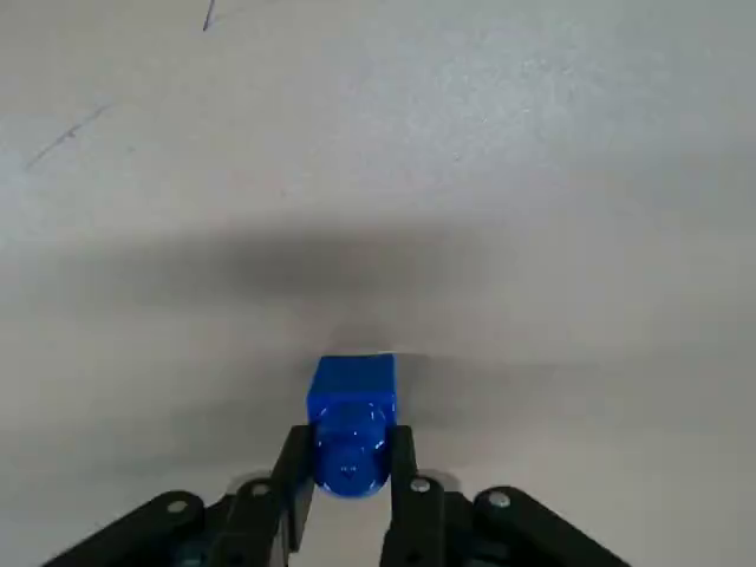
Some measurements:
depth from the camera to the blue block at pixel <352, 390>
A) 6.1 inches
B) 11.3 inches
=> A
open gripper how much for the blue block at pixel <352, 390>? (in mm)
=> 26 millimeters
